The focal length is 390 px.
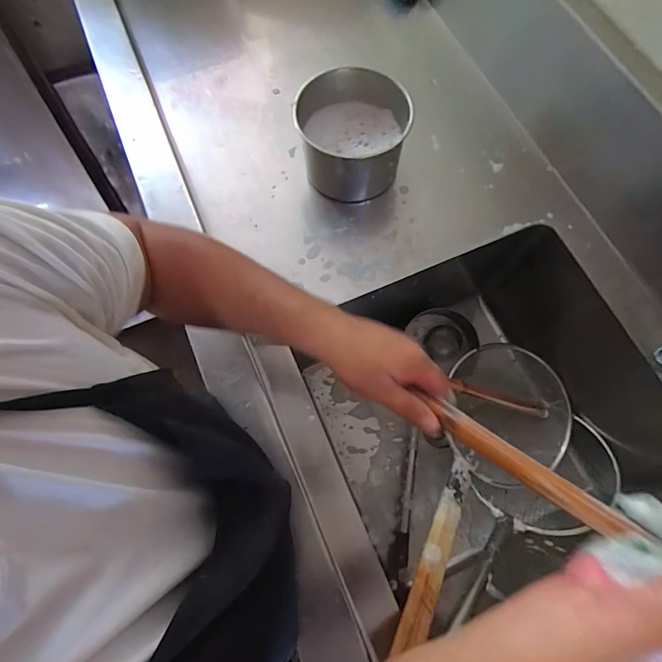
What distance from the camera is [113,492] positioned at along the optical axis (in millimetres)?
213

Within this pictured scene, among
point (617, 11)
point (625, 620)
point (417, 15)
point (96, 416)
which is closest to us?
point (96, 416)

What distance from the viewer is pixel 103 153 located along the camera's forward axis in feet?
3.920

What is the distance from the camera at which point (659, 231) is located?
1.778 feet

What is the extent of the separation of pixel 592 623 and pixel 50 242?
1.455 feet

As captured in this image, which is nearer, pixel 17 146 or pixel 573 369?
pixel 573 369

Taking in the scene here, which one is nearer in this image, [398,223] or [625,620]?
[625,620]

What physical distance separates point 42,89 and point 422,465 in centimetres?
129.3

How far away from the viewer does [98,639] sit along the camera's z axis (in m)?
0.180

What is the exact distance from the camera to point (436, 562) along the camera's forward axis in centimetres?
52.3

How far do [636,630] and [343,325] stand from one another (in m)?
0.295

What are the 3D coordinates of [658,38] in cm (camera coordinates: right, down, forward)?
(41.1, -36.7, 49.1)

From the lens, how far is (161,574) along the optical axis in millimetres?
224

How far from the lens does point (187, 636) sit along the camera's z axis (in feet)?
0.659

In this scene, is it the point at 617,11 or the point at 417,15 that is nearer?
the point at 617,11

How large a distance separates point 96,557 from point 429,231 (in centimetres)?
59.0

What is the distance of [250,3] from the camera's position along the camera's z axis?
1.073 meters

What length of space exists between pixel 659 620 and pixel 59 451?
14.79 inches

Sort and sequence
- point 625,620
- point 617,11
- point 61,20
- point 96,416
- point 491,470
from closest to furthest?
1. point 96,416
2. point 625,620
3. point 617,11
4. point 491,470
5. point 61,20

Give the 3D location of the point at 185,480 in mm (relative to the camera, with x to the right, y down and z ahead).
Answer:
(-99, 102, 266)

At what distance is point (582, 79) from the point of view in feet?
2.102

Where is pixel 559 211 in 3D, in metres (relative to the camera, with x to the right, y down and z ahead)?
(0.376, -0.197, 0.644)

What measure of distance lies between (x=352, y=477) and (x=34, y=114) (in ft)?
4.060
